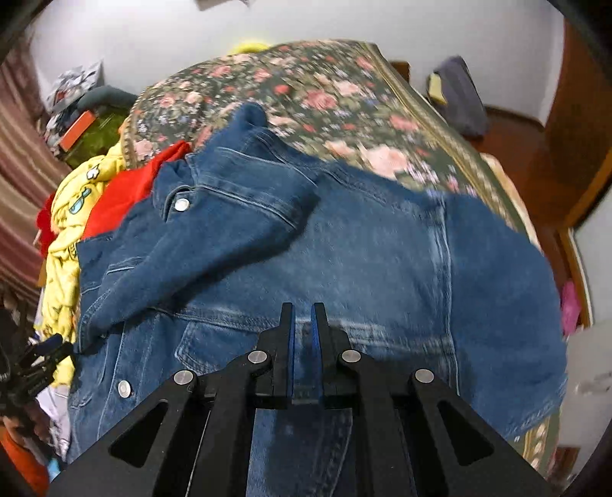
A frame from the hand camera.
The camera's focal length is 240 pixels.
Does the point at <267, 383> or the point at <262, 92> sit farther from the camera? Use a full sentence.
Between the point at <267, 383> and the point at <262, 92>, the object deeper in the scene is the point at <262, 92>.
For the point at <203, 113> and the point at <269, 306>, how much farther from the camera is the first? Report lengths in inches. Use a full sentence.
Depth-wise, the point at <203, 113> exceeds the point at <269, 306> by 11.8 in.
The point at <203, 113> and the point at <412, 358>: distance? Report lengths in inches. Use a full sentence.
A straight line from the point at <203, 113> to the point at <412, 358> would be 23.8 in long.
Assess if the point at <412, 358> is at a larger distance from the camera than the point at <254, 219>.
Nope
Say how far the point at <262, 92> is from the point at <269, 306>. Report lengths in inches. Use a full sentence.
The point at <269, 306> lies at a distance from the point at <262, 92> of about 15.7 in.
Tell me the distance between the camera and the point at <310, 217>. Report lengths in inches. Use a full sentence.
The scene depth at the point at <310, 217> is 7.8 in.
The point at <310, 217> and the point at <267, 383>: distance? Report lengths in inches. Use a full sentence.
In the real scene, the point at <310, 217> and the point at <267, 383> are separated by 5.9 in, point to point.
